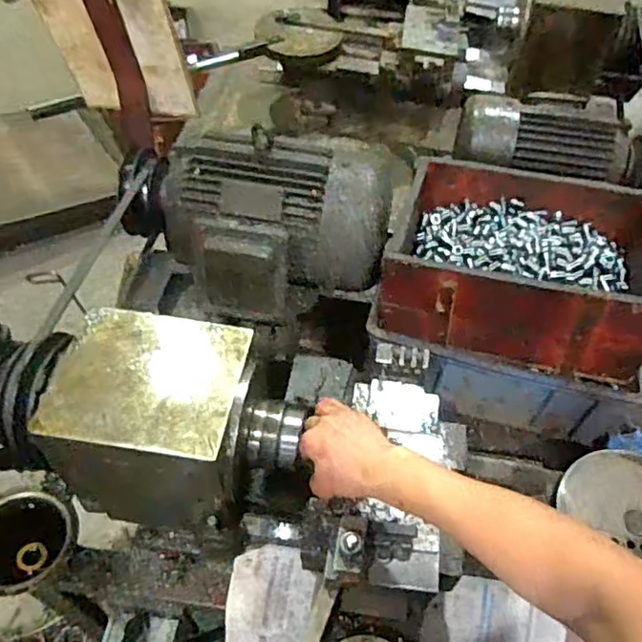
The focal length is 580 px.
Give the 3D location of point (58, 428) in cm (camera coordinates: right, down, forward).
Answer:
(-23.5, 10.0, 53.0)

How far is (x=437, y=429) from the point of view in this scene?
72.5 cm

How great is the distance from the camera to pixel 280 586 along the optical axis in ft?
2.346

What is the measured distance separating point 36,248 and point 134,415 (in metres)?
1.686

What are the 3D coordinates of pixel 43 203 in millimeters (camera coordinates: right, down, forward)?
(-1008, -411, 2258)

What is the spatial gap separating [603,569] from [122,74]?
37.90 inches

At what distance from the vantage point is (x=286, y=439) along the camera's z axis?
1.947ft

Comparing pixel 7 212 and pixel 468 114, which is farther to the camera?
pixel 7 212

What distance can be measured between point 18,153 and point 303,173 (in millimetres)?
1833

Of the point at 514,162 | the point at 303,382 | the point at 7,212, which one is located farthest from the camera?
the point at 7,212

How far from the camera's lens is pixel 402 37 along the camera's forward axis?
1.313m

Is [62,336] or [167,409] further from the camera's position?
[62,336]

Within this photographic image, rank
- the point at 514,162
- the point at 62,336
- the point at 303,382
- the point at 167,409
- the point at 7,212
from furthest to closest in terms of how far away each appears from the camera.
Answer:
1. the point at 7,212
2. the point at 303,382
3. the point at 514,162
4. the point at 62,336
5. the point at 167,409

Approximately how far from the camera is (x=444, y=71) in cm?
128.3

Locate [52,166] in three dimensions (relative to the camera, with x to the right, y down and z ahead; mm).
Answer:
(-982, -550, 2288)

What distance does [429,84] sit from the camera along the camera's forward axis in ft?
4.314

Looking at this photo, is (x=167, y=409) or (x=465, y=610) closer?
(x=167, y=409)

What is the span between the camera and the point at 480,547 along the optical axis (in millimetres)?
422

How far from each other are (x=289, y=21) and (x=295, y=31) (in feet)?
0.131

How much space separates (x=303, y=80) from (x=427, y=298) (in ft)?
2.866

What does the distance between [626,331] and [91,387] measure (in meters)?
0.612

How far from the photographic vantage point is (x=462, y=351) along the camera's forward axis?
81.5cm

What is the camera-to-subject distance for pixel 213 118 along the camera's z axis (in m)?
1.463
